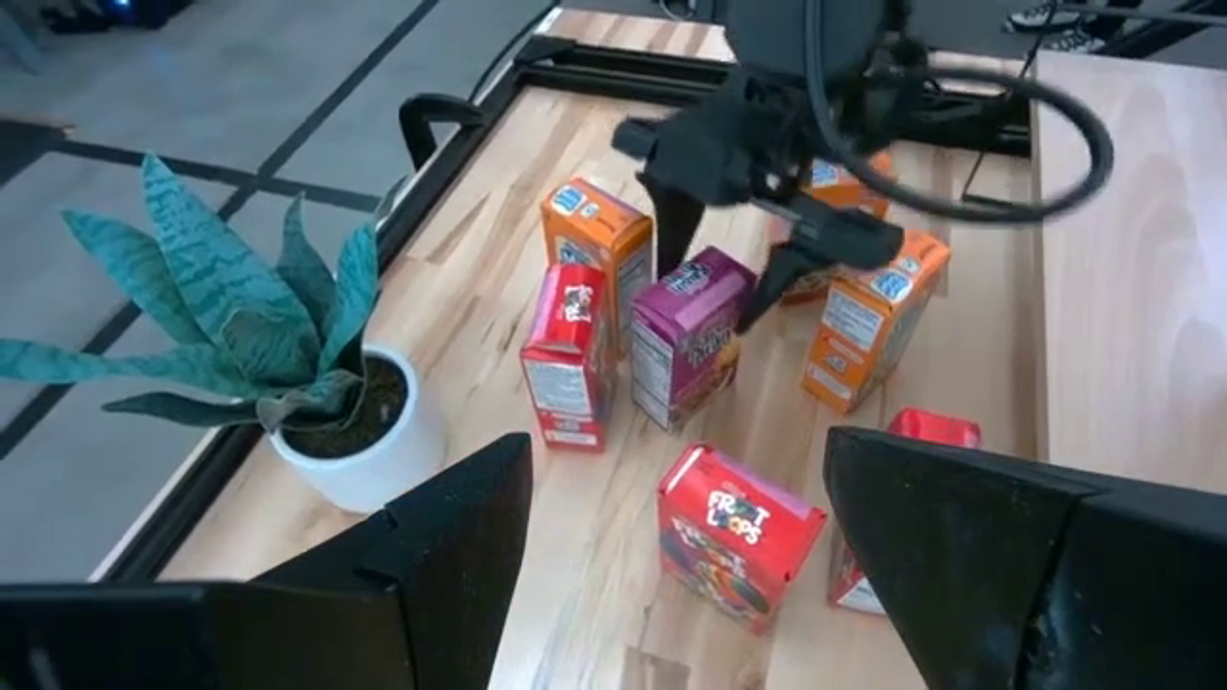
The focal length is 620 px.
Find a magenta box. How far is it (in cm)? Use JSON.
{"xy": [687, 309], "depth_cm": 37.8}
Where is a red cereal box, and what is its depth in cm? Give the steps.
Location: (739, 528)
Edges: (659, 497), (795, 576)
Size in pixels = √((795 - 659)² + (576 - 497)²) = 157 px
Physical size ≈ 7.4 cm
Depth = focal length · physical size / size in pixels = 620 · 7.4 / 157 = 29.2 cm
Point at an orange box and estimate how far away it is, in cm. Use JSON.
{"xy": [879, 298], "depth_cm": 37.4}
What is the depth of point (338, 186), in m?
2.00
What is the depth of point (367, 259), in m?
0.32
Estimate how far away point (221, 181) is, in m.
2.05
